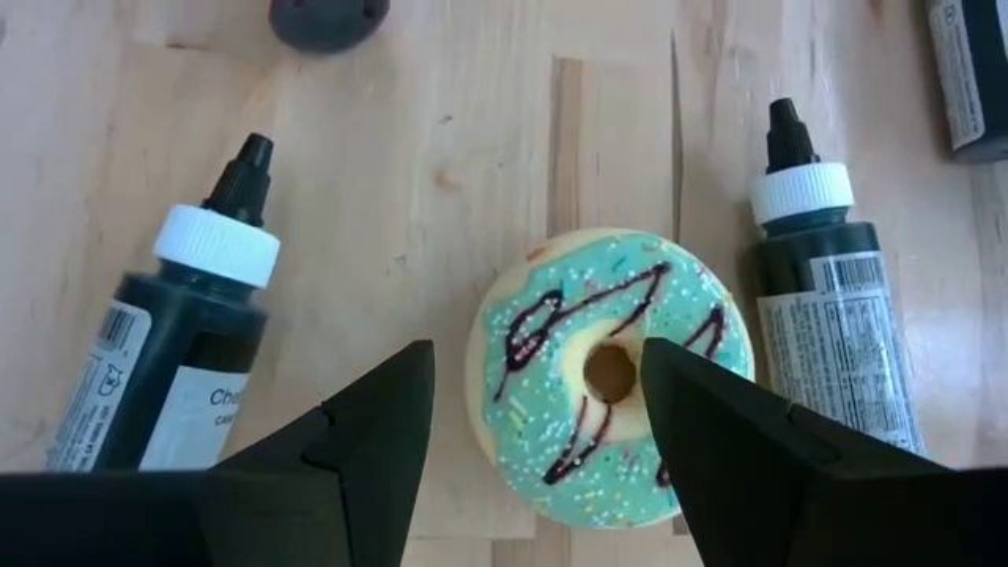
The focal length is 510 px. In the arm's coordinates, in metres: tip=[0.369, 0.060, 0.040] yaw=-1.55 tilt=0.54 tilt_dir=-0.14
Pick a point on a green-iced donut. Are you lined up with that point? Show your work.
Green-iced donut: pixel (607, 378)
Where the gripper would land: (536, 366)
Offset right in the picture ≈ 0.024 m
Offset up in the picture ≈ -0.003 m
Picture right, in the arm's axes = (cos(yaw), sin(yaw)) = (cos(-1.55), sin(-1.55)) = (0.021, -1.000)
Picture up, in the arm's axes = (-sin(yaw), cos(yaw)) = (1.000, 0.021)
Move = offset right · picture right + offset up · picture up = 0.024 · (0.021, -1.000) + (-0.003) · (1.000, 0.021) = (-0.002, -0.024) m
Target = tip + move = (0.369, 0.060) + (-0.002, -0.024) = (0.367, 0.036) m
Distance to move = √((-0.002)² + (-0.024)²) = 0.024 m
Lined up (within 0.02 m)? 0.024 ≥ 0.02, so no
